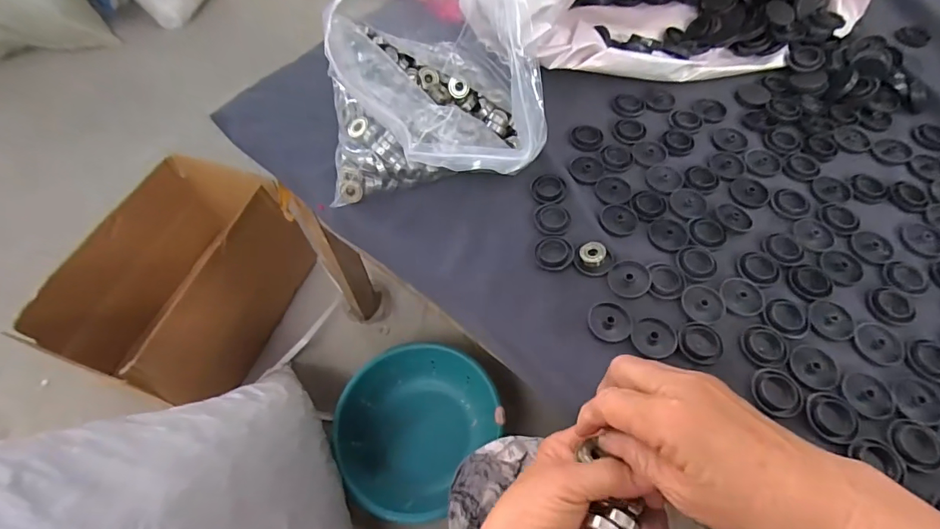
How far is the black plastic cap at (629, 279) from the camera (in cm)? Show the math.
Opposite edges: (606, 279), (650, 279)
Physical size ≈ 3.6 cm
Size in the image = 650 - 606 = 44 px
Focal length ≈ 470 px
Distance = focal length × physical size / size in the image = 470 × 3.6 / 44 = 38.5 cm
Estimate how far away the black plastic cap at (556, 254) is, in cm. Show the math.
Opposite edges: (534, 253), (573, 253)
Physical size ≈ 3.3 cm
Size in the image = 573 - 534 = 39 px
Distance = focal length × physical size / size in the image = 470 × 3.3 / 39 = 39.8 cm
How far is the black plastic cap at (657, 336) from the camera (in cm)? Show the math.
Opposite edges: (630, 338), (677, 338)
Physical size ≈ 3.7 cm
Size in the image = 677 - 630 = 47 px
Distance = focal length × physical size / size in the image = 470 × 3.7 / 47 = 37.0 cm
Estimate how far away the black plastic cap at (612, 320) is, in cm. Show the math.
Opposite edges: (587, 322), (632, 322)
Physical size ≈ 3.5 cm
Size in the image = 632 - 587 = 45 px
Distance = focal length × physical size / size in the image = 470 × 3.5 / 45 = 36.6 cm
